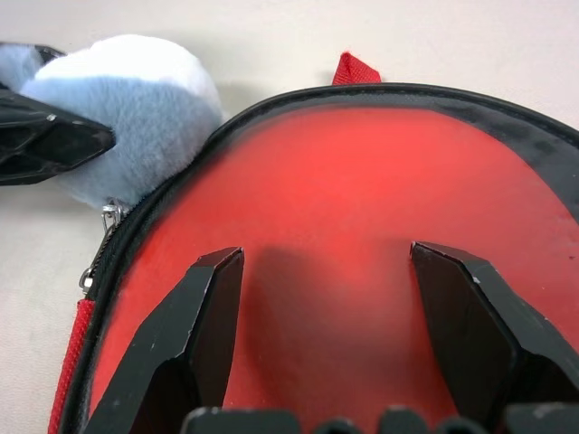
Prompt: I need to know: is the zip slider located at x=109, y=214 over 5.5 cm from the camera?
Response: Yes.

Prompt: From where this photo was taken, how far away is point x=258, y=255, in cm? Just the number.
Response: 11.7

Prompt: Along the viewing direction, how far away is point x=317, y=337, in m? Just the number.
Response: 0.100

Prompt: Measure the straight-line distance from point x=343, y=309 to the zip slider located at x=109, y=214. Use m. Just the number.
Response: 0.091

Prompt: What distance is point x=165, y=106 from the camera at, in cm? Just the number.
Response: 12.5

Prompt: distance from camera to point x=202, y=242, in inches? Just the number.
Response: 4.8

